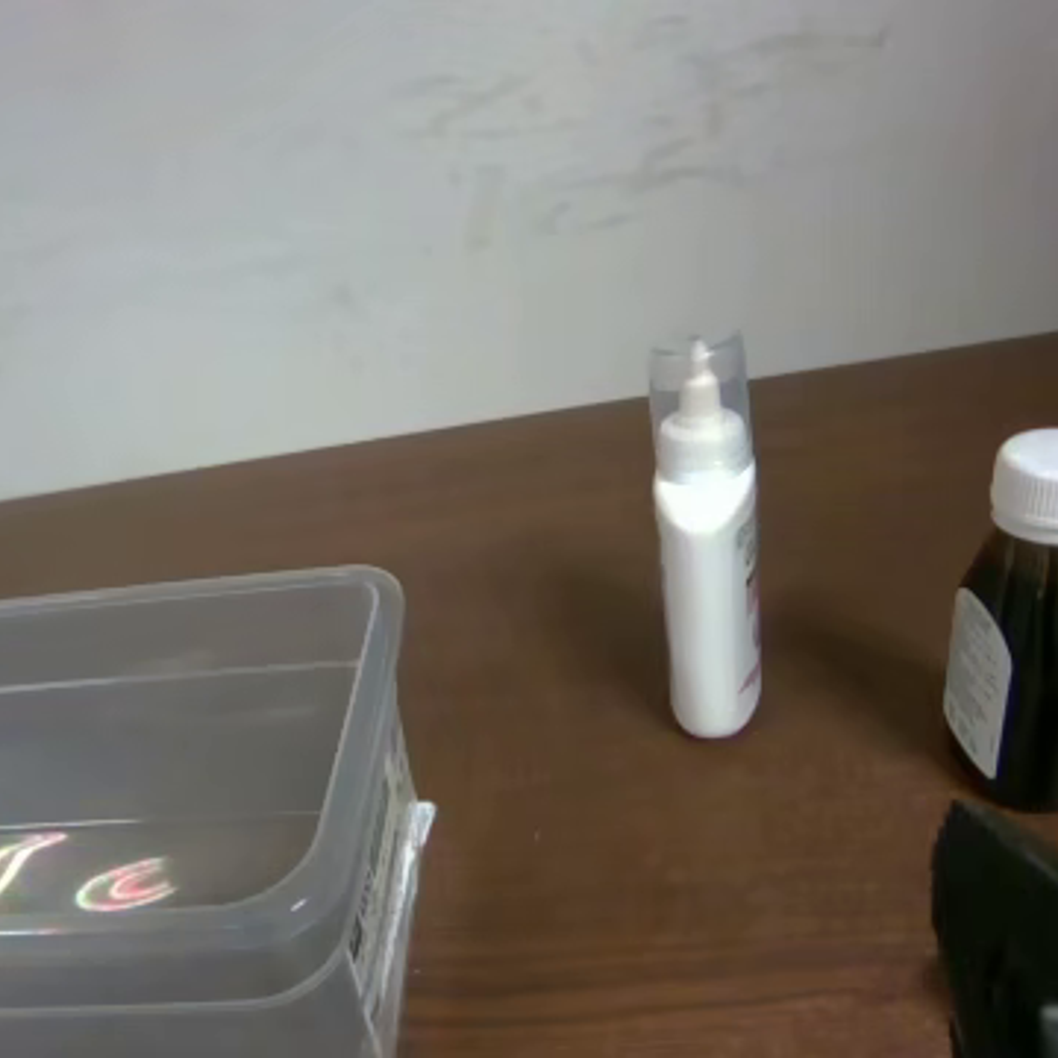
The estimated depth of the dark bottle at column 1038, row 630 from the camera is 259 millimeters.
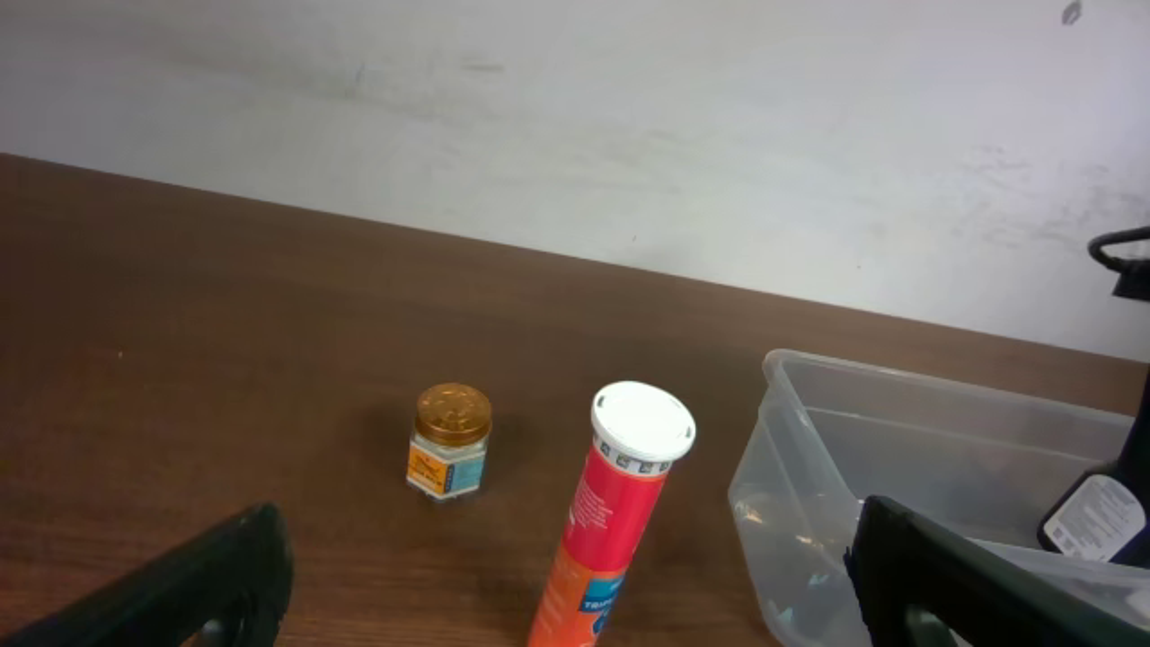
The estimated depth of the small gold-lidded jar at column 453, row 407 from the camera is 300 millimeters.
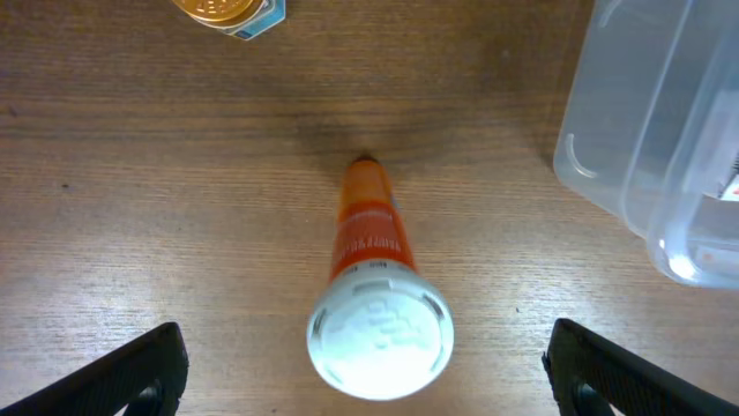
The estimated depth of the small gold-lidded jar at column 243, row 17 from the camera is 146 millimeters.
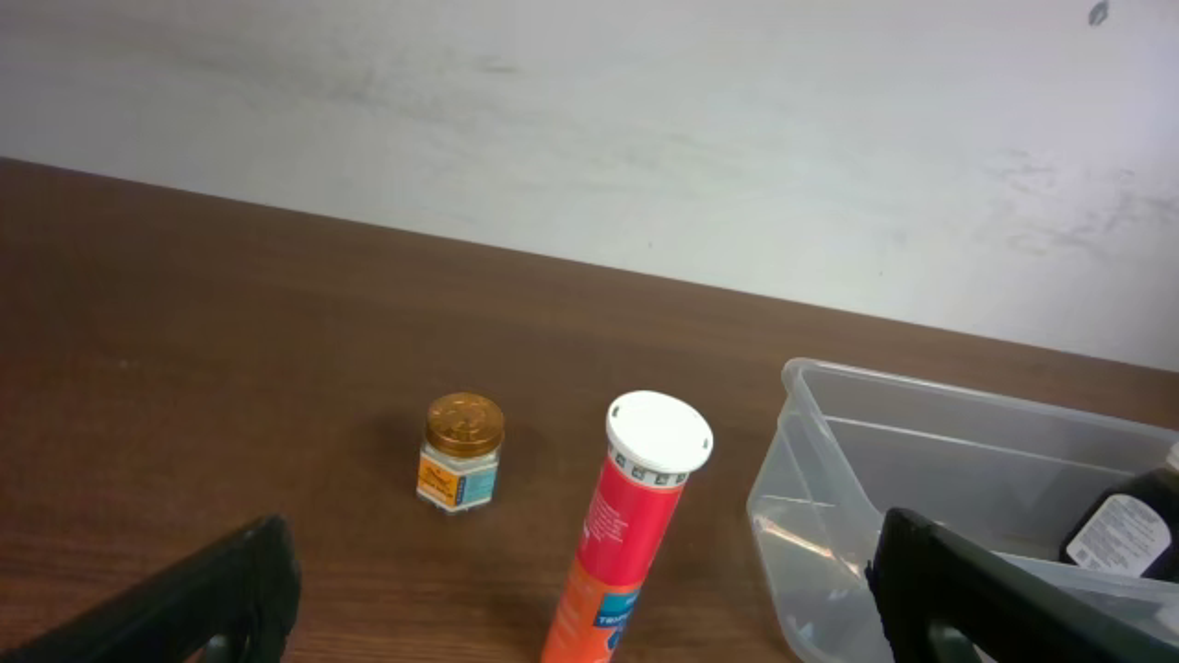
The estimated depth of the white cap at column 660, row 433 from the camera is 181 millimeters.
